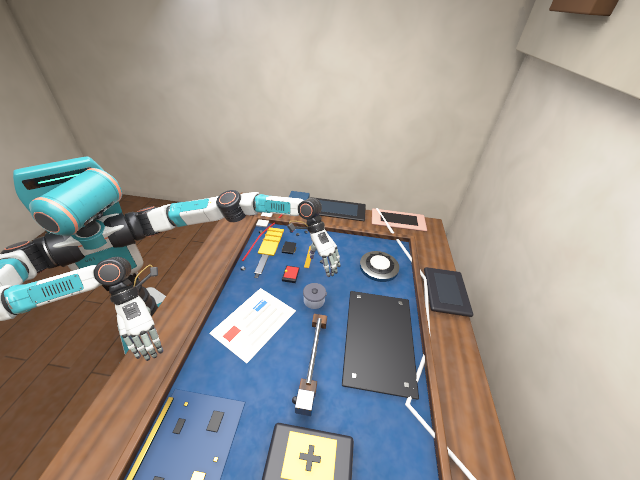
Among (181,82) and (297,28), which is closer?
(297,28)

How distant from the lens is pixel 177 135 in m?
2.59

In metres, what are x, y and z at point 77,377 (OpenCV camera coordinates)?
(-1.397, 0.792, 1.684)

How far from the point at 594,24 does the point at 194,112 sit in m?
2.50

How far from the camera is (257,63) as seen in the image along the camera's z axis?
2131 millimetres

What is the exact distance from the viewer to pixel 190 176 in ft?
9.35

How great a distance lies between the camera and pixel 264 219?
1.65 meters

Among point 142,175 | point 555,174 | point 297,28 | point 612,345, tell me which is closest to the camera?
point 612,345

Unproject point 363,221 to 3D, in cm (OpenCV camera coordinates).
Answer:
(25.8, -11.0, 173.1)

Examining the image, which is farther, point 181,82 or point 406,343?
point 181,82

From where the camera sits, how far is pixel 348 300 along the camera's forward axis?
1273 mm

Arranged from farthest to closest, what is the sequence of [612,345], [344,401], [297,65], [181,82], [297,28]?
[181,82]
[297,65]
[297,28]
[612,345]
[344,401]

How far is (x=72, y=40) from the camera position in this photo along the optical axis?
2218 mm

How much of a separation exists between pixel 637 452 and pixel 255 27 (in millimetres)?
2766

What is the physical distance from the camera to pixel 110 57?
2256 millimetres

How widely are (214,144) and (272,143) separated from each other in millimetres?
536

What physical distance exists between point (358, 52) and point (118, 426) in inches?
91.42

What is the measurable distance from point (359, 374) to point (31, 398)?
1841 mm

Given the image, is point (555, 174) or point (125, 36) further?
point (125, 36)

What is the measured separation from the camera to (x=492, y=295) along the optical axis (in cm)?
187.0

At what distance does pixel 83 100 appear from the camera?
2.51 meters

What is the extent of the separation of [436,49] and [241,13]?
1.32m

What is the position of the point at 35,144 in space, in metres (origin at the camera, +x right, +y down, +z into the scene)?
(-2.377, -0.798, 2.442)
